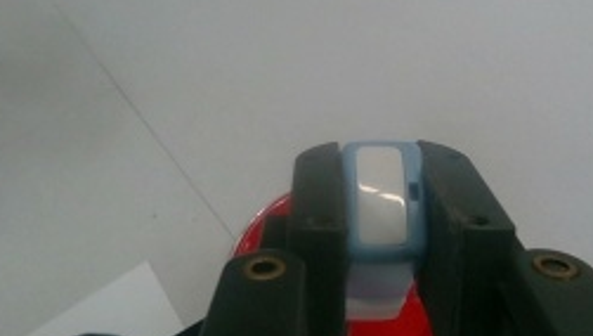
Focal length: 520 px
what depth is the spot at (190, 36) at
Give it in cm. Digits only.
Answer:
27.9
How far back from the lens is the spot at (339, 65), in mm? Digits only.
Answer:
253
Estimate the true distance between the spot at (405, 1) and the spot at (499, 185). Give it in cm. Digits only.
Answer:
12.9
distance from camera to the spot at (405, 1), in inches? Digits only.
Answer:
11.0
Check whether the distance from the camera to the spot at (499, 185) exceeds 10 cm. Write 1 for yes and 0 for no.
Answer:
1
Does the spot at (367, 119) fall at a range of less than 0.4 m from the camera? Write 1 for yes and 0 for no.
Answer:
1
